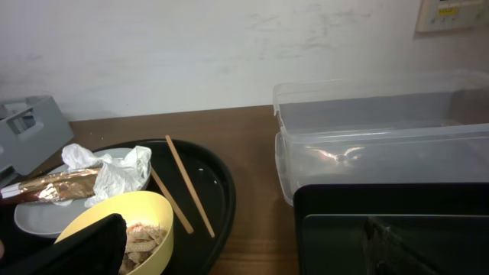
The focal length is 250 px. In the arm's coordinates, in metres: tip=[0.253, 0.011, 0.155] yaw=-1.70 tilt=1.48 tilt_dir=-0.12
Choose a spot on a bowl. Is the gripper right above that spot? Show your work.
Bowl: pixel (143, 206)
Spot straight below the gripper: below the image
Error right in the image ~ -0.137 m
Error up in the image ~ 0.153 m
Image right, in the arm's axes = (cos(yaw), sin(yaw)) = (cos(-1.70), sin(-1.70)) = (-0.129, -0.992)
Image up, in the arm's axes = (-sin(yaw), cos(yaw)) = (0.992, -0.129)
Move = error right * image right + error up * image up = -0.137 * (-0.129, -0.992) + 0.153 * (0.992, -0.129) = (0.169, 0.116) m
Target = tip + move = (0.253, 0.011) + (0.169, 0.116) = (0.422, 0.127) m
Length of the move = sqrt(0.169**2 + 0.116**2) = 0.205 m
Lined up (within 0.02 m)? 0.205 >= 0.02, so no
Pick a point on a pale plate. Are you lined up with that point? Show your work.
Pale plate: pixel (43, 218)
Spot straight below the gripper: below the image
Error right in the image ~ -0.297 m
Error up in the image ~ 0.172 m
Image right, in the arm's axes = (cos(yaw), sin(yaw)) = (cos(-1.70), sin(-1.70)) = (-0.129, -0.992)
Image up, in the arm's axes = (-sin(yaw), cos(yaw)) = (0.992, -0.129)
Move = error right * image right + error up * image up = -0.297 * (-0.129, -0.992) + 0.172 * (0.992, -0.129) = (0.209, 0.272) m
Target = tip + move = (0.253, 0.011) + (0.209, 0.272) = (0.462, 0.283) m
Length of the move = sqrt(0.209**2 + 0.272**2) = 0.343 m
Lined up (within 0.02 m)? 0.343 >= 0.02, so no
